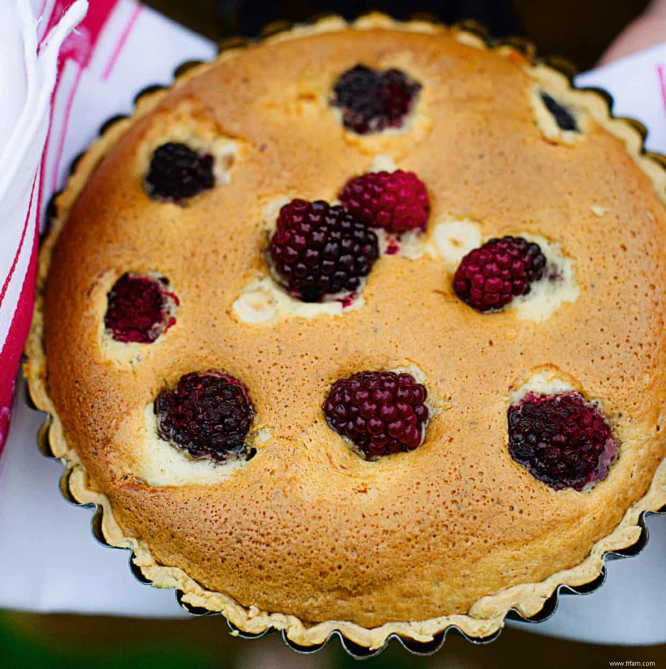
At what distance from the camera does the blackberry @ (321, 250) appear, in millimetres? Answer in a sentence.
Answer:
The blackberry @ (321, 250) lies at roughly 304 mm from the camera.
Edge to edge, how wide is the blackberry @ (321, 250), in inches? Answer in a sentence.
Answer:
A gripper closing on the blackberry @ (321, 250) needs an opening of about 1.0 in.
